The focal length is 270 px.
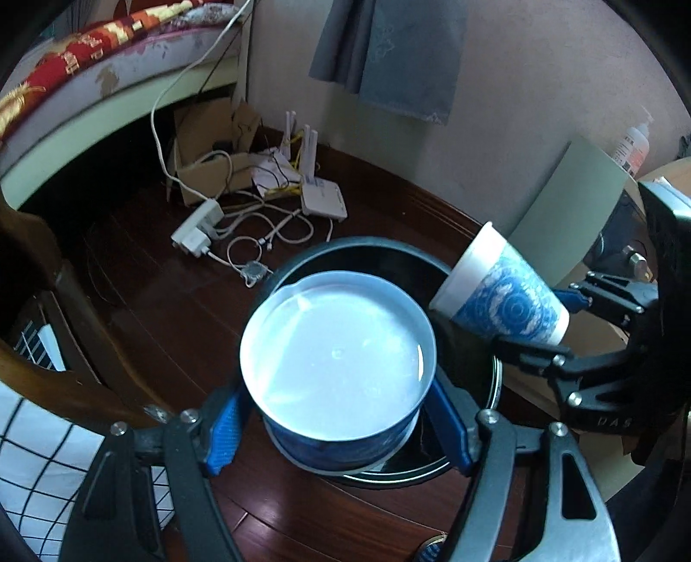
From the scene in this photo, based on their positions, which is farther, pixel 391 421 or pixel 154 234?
pixel 154 234

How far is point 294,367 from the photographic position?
86mm

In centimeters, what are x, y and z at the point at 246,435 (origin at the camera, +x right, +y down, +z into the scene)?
(-14.7, 22.4, 36.3)

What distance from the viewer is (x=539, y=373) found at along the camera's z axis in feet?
0.362

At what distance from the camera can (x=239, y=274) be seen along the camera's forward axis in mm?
513

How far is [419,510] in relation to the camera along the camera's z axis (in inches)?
12.93

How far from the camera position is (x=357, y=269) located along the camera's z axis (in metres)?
0.301

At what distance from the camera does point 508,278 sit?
0.131 metres

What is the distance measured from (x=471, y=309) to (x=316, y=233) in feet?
1.647

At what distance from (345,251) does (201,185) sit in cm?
50.8

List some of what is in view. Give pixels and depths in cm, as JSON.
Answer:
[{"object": "bowl", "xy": [337, 359], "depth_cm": 8.9}, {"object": "black bin", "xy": [380, 255], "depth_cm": 28.8}]

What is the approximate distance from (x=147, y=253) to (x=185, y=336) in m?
0.260

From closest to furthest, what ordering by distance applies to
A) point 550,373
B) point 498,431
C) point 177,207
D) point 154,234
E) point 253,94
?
point 498,431
point 550,373
point 154,234
point 177,207
point 253,94

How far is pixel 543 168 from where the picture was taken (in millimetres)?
425

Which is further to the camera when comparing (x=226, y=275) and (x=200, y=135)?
(x=200, y=135)

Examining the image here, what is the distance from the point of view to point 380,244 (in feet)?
0.900

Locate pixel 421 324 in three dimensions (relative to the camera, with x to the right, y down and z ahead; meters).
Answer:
(0.031, 0.011, 0.094)

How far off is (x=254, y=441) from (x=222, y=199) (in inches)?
22.55
